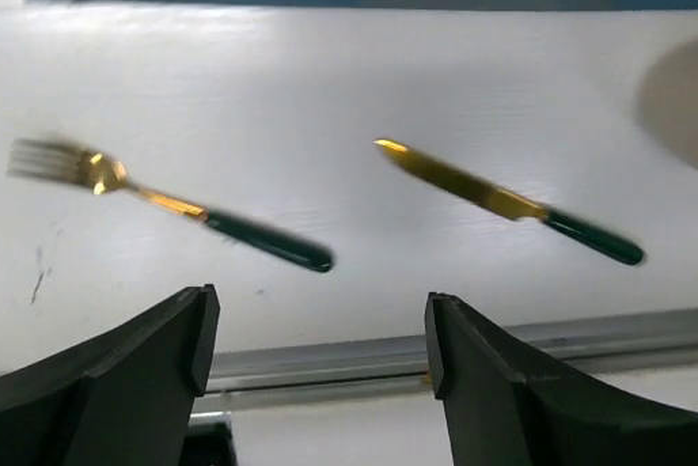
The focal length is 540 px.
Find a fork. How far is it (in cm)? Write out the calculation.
Location: (63, 162)
Endpoints: (11, 149), (331, 250)
Span in pixels = sqrt((331 - 11)**2 + (250 - 149)**2) = 336 px
Real span ~ 19.4 cm
Depth = focal length * real span / span in pixels = 540 * 19.4 / 336 = 31.2 cm
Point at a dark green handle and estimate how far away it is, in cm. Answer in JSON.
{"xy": [588, 234], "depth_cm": 34.5}
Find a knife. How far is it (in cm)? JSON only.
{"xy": [492, 197], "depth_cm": 33.2}
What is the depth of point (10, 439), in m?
0.063
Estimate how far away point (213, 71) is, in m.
0.291
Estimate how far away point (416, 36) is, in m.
0.291
